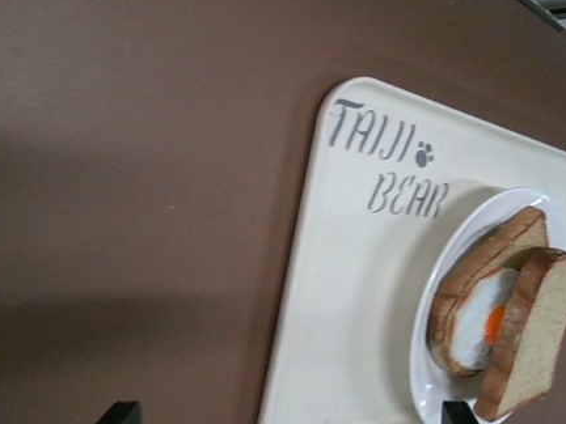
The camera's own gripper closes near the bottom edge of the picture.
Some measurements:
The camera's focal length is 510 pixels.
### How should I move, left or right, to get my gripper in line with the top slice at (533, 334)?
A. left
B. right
B

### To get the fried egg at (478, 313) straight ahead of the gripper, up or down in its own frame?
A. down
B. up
A

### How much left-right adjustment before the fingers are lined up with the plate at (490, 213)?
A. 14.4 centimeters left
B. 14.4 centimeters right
B

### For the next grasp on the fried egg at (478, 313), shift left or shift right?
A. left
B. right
B

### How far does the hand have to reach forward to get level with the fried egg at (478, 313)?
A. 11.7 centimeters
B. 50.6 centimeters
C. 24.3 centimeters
C

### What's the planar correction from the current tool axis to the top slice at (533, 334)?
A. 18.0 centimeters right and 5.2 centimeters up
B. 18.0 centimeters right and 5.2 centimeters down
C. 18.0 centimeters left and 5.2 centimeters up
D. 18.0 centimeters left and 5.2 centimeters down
B

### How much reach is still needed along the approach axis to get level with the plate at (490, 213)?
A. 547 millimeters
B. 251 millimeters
B

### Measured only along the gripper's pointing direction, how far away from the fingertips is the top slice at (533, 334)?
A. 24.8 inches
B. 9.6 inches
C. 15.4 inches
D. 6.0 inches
B

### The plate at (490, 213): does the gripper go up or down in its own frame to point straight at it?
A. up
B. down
A

